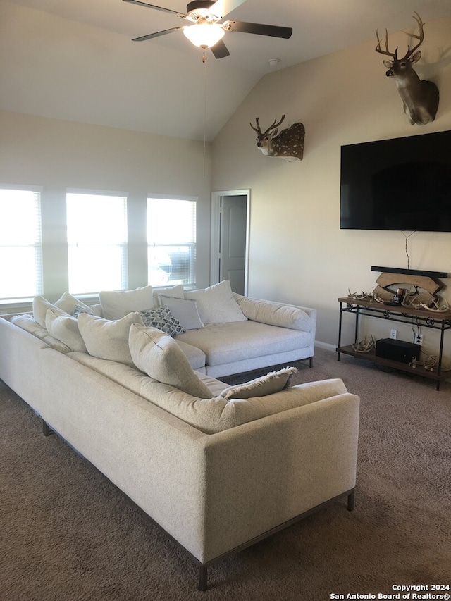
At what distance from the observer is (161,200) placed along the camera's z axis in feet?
23.2

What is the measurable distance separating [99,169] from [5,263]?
68.3 inches

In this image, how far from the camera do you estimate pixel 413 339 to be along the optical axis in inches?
199

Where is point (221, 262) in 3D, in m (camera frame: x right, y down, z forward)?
(-0.06, -0.62, 7.74)

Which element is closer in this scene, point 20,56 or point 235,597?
point 235,597

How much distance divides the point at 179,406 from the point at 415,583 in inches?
50.1

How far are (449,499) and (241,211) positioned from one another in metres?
5.78

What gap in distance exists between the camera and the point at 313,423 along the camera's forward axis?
228 cm

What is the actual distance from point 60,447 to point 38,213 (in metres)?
3.55

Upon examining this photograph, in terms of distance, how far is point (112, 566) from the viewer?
7.00 ft

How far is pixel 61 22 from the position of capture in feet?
15.4

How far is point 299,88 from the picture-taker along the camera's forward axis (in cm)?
598

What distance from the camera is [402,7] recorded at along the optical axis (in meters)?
4.28

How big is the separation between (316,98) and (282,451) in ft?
15.9

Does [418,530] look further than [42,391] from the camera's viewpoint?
No

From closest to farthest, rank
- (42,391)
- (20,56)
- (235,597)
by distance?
(235,597), (42,391), (20,56)

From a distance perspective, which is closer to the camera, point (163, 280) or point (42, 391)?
point (42, 391)

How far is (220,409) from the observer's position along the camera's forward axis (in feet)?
6.89

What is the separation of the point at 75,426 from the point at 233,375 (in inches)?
80.5

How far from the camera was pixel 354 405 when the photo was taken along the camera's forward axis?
2463 millimetres

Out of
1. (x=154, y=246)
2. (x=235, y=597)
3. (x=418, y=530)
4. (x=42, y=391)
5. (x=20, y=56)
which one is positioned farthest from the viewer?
(x=154, y=246)

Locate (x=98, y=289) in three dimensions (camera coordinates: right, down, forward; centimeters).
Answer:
(-175, -15, 658)

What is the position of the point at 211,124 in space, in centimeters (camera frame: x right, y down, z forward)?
(-21, -261, 710)
